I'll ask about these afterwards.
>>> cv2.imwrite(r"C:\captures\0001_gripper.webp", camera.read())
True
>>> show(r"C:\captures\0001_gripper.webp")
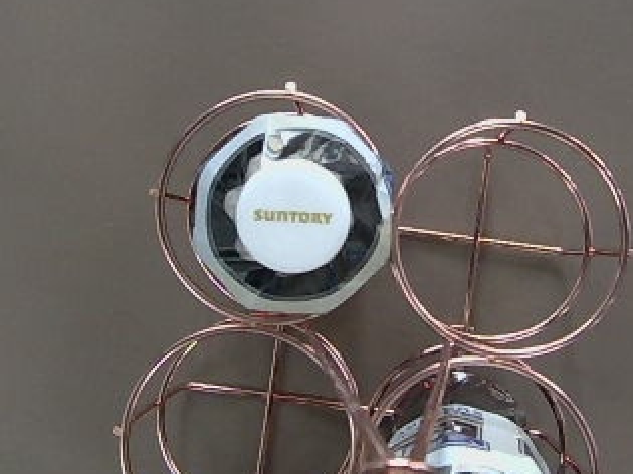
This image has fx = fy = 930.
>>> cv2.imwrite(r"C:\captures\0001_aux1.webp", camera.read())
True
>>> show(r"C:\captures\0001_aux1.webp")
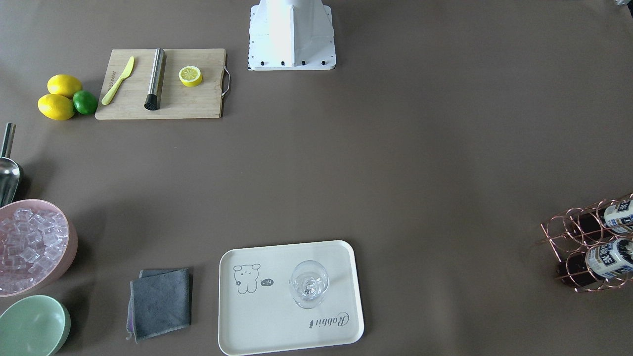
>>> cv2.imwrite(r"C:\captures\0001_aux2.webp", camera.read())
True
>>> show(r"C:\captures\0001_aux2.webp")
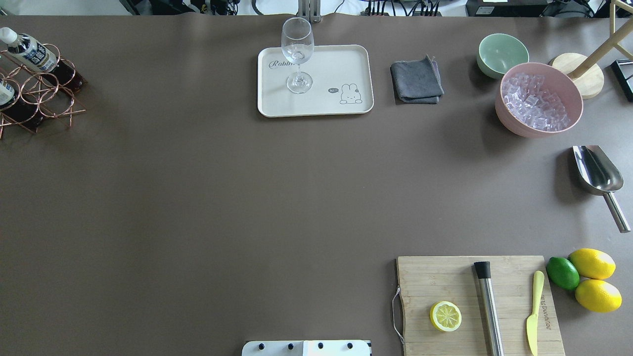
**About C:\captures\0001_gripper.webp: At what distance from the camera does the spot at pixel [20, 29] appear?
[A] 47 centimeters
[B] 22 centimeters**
A

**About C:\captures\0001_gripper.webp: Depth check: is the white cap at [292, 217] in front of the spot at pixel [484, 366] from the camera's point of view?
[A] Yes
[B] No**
A

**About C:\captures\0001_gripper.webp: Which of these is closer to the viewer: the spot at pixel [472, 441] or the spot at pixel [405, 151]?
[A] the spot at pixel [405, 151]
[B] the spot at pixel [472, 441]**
B

